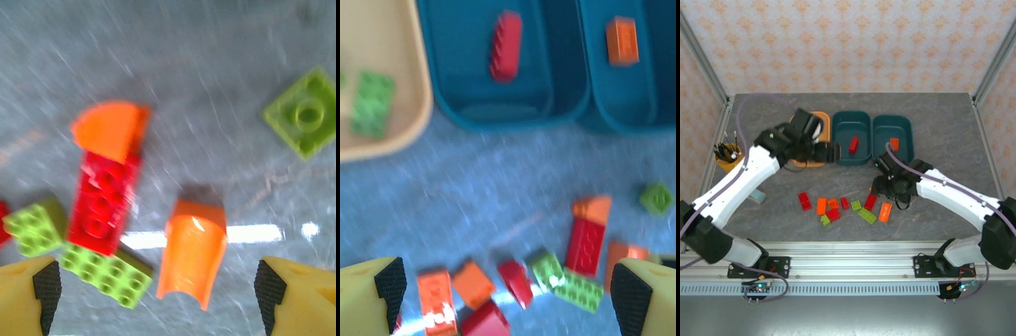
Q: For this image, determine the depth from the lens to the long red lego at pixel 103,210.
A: 16.7 cm
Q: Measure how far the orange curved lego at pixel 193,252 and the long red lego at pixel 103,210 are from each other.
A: 6.0 cm
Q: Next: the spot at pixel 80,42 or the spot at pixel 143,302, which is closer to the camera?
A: The spot at pixel 80,42
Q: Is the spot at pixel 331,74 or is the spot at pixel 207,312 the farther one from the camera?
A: The spot at pixel 207,312
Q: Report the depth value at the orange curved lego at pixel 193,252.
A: 15.8 cm
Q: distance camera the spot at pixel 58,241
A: 18.0 cm
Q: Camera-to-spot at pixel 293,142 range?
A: 14.2 cm
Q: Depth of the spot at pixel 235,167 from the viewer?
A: 17.0 cm
